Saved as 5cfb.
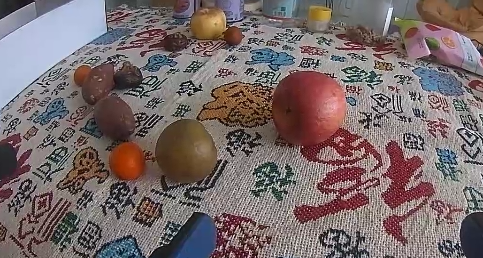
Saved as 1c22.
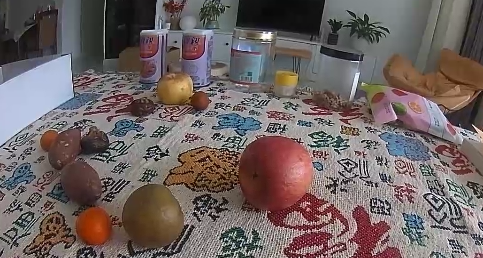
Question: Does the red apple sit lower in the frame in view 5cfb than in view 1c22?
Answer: no

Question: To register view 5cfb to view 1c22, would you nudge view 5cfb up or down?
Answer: down

